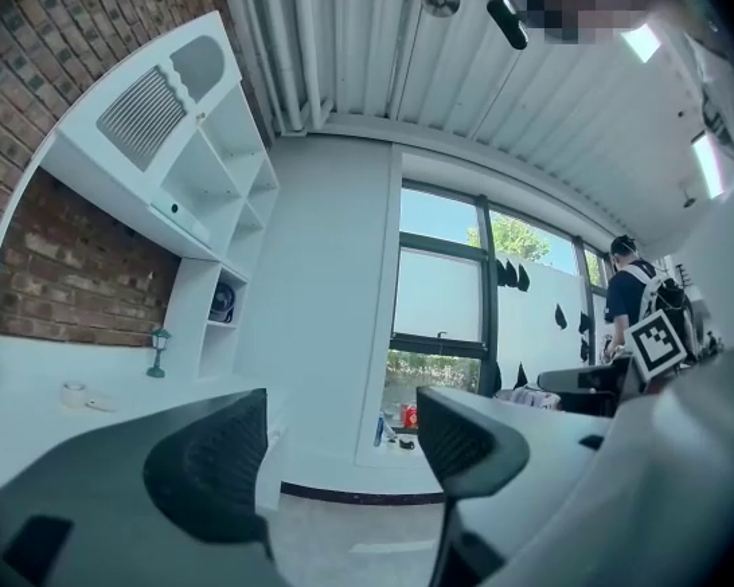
Q1. quick q: the fan located at (223, 302) under 0.4m from the cam? Format: JSON
A1. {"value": false}

Q2. Report the depth value at the surface at (287, 114). Report lengths in m. Format: JSON
A2. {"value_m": 1.2}

Q3. i need the depth for the surface at (258, 231)
Report lengths in m. Format: JSON
A3. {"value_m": 1.1}

Q4. depth from camera for the surface at (301, 278)
Report lengths in m. Format: JSON
A4. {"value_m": 1.2}

Q5. Please determine how far apart the fan located at (223, 302) and the surface at (304, 276) are. Report lengths in m. Format: JSON
A5. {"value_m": 0.5}

Q6. If I drew a straight line from the surface at (301, 278) to the surface at (313, 214), how long would it be (m)? Format: JSON
A6. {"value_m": 0.5}

